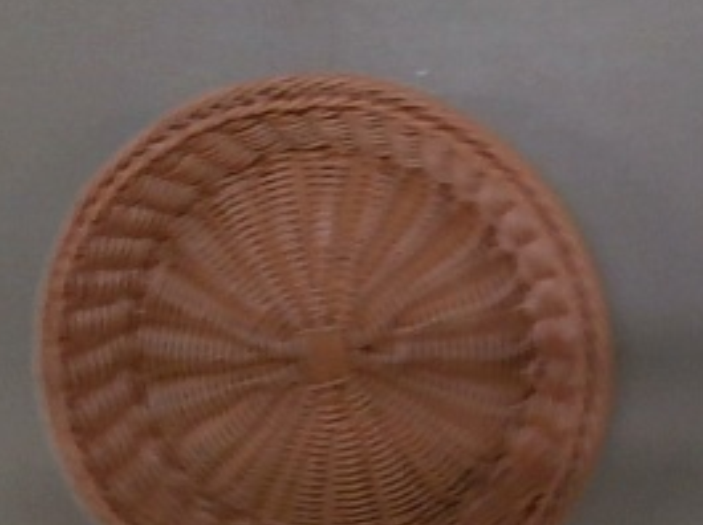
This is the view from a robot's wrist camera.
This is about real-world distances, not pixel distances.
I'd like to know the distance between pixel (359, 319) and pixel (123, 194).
~0.138 meters
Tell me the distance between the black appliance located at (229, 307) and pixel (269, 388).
I can't find the black appliance in this picture.
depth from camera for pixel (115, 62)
~0.578 meters
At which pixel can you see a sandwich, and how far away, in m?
There isn't a sandwich in this view.
